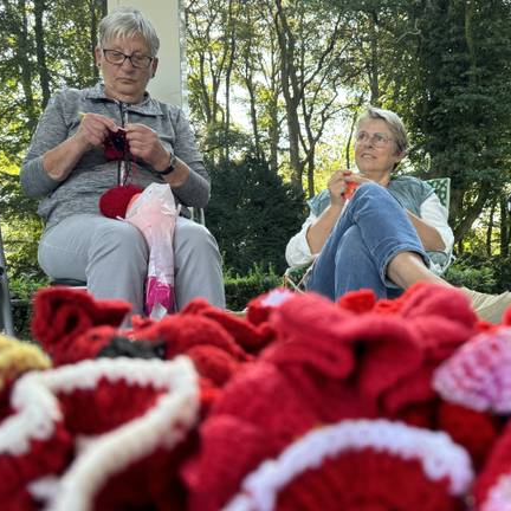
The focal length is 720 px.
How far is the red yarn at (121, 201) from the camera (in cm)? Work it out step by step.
Edges: (129, 183), (106, 217)
Real size ~ 11.3 cm
Size in the image = sqrt((129 - 106)**2 + (217 - 183)**2) = 41 px
Distance = focal length * real size / size in the image = 720 * 11.3 / 41 = 198.4 cm
